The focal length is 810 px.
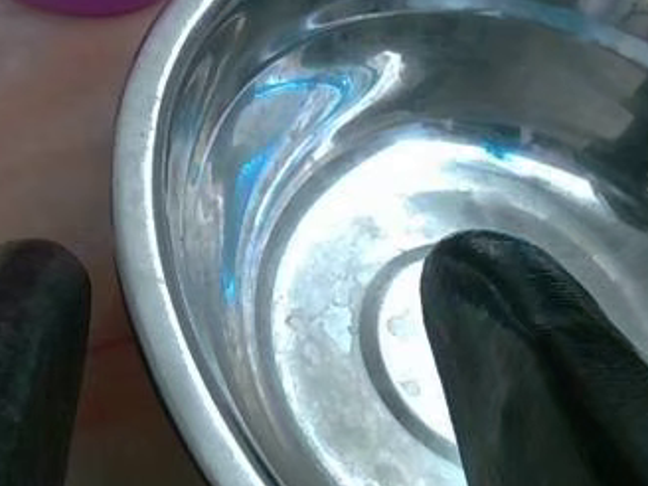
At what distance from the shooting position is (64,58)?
171 mm

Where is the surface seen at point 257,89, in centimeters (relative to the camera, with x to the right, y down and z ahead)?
(-1.2, -2.7, 14.1)

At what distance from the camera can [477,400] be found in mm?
93

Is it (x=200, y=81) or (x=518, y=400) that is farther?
(x=200, y=81)

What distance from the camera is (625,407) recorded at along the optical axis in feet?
0.231

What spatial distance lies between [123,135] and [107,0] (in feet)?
0.281

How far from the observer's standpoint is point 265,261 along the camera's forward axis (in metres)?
0.147

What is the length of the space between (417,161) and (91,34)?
3.12 inches

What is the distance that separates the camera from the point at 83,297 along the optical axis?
9.3 centimetres

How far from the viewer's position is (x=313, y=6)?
0.468 feet

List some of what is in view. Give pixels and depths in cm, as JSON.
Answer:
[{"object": "bowl", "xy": [362, 226], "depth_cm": 16.2}]

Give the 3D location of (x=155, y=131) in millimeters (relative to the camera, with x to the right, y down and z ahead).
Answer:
(-23, -15, 106)

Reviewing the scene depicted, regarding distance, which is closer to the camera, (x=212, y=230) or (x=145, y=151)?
(x=145, y=151)

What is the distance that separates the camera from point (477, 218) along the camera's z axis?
17.5cm

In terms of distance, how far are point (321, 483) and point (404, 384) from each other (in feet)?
0.088

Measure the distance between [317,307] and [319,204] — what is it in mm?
21

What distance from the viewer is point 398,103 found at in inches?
6.55
